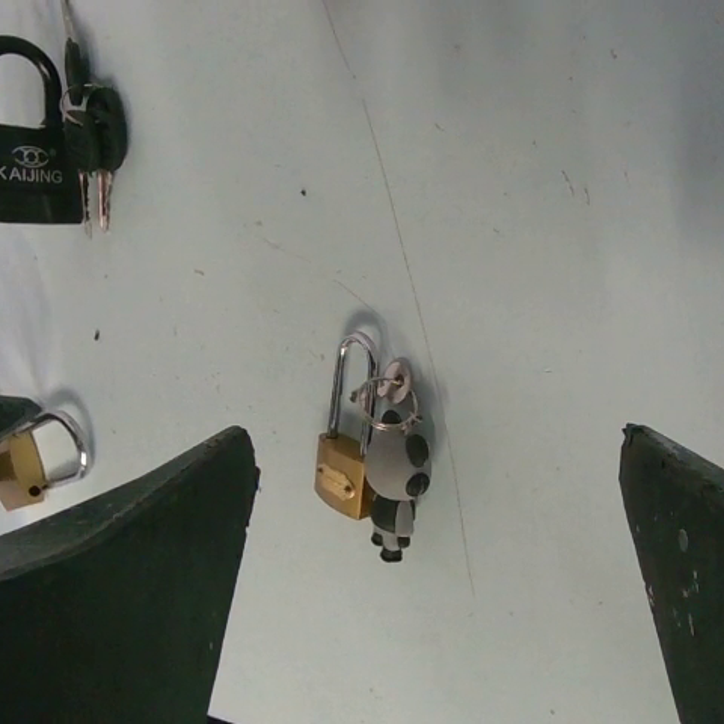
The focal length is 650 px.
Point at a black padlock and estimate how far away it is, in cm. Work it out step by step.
Pixel: (14, 187)
Endpoints: (17, 38), (17, 222)
Size in pixels = 222 - 38 = 184 px
True size ~ 8.8 cm
Depth = focal length * true size / size in pixels = 650 * 8.8 / 184 = 31.1 cm
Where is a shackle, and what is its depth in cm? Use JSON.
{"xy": [0, 46], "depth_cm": 30.6}
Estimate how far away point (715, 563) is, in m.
0.098
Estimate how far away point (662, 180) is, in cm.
18.2
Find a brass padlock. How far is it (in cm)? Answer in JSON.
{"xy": [343, 489], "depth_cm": 25.6}
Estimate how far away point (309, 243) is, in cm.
26.2
